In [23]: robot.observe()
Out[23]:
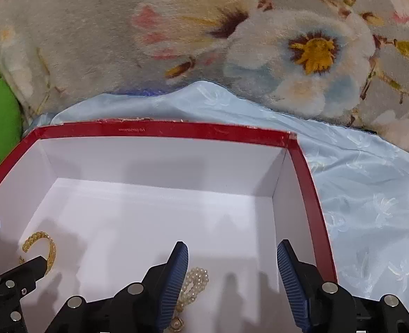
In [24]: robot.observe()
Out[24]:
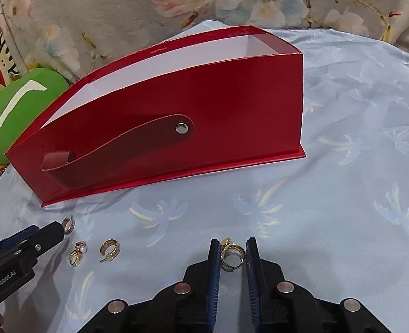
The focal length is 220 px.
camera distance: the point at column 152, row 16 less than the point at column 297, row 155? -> No.
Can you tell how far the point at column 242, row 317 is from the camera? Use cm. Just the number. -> 9.4
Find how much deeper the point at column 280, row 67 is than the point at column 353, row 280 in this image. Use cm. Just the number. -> 4.1
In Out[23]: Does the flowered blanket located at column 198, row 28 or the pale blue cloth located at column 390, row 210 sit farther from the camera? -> flowered blanket
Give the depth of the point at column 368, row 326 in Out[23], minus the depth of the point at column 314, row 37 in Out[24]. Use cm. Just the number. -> -33.2
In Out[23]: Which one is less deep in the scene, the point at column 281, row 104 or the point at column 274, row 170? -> point at column 274, row 170
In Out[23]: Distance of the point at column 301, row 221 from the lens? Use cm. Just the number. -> 14.3
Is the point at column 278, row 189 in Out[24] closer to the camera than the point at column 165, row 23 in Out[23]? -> Yes.
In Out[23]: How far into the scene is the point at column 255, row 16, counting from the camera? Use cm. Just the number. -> 22.8
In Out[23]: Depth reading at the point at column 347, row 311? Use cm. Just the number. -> 4.9
